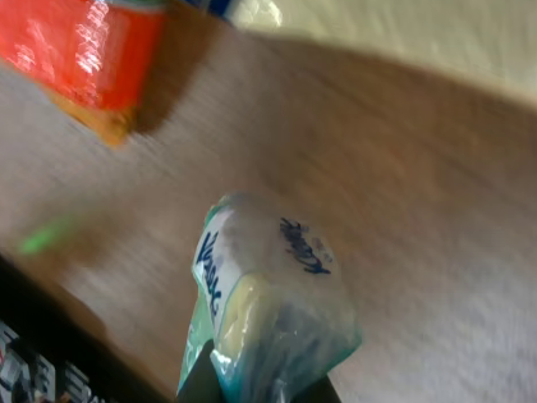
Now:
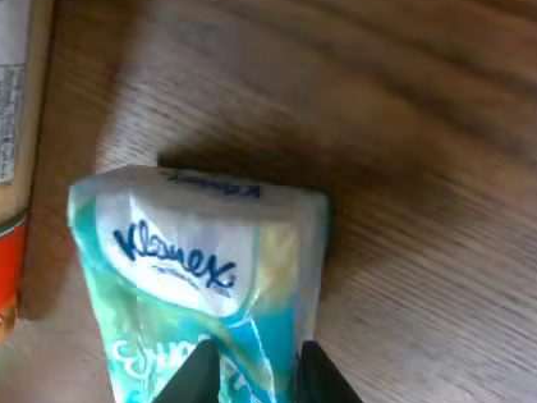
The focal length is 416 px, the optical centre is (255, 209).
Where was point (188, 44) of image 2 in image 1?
out of view
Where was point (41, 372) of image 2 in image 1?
[143, 194]
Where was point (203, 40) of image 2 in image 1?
out of view
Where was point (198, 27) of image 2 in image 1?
out of view
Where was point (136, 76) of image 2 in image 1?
out of view
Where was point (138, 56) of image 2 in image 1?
out of view
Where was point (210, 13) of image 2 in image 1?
out of view
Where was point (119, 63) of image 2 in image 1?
out of view
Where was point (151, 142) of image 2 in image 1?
out of view
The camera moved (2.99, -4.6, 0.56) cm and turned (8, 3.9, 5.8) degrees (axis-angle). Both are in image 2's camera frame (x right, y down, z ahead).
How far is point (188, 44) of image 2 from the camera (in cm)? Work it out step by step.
Match in image 1: out of view, so can't triangulate
Depth ≈ 9.3 cm
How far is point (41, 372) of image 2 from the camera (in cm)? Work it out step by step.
Match in image 1: (143, 194)
Lens distortion: small
Without the rotation = (143, 194) rotated by (-8, -3.9, -5.8) degrees = (113, 266)
Shift in y = 266 − 372 = -106 px
Pixels from centre = 266 − 209 = 57 px
Depth = (focal length × move down − pixels from centre × move ahead) ÷ shift = (416 × (-4.6) − 57 × 0.56) ÷ (-106) = (-1913.6 − 31.92) ÷ (-106) = -1945.52 ÷ (-106) = 18.4 cm
